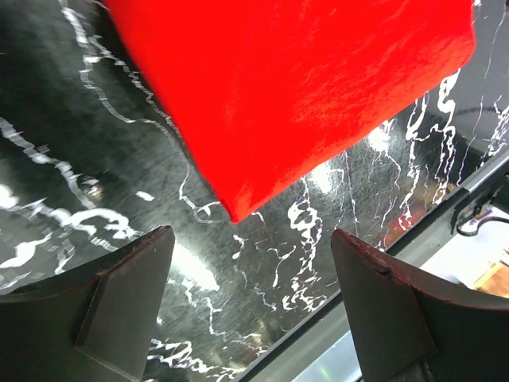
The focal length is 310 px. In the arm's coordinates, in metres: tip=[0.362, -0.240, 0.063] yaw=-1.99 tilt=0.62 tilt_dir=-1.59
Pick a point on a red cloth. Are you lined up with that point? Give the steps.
Red cloth: pixel (269, 87)
Spot straight below the gripper: (221, 200)
Error right in the image ~ 0.025 m
Error up in the image ~ 0.058 m
Image right, in the arm's axes = (cos(yaw), sin(yaw)) = (cos(-1.99), sin(-1.99)) = (-0.407, -0.913)
Image up, in the arm's axes = (-sin(yaw), cos(yaw)) = (0.913, -0.407)
Move = error right * image right + error up * image up = 0.025 * (-0.407, -0.913) + 0.058 * (0.913, -0.407) = (0.043, -0.046) m
Target = tip + move = (0.362, -0.240) + (0.043, -0.046) = (0.405, -0.286) m
Length of the move = sqrt(0.043**2 + (-0.046)**2) = 0.063 m
Lined up (within 0.02 m)? 0.063 >= 0.02, so no
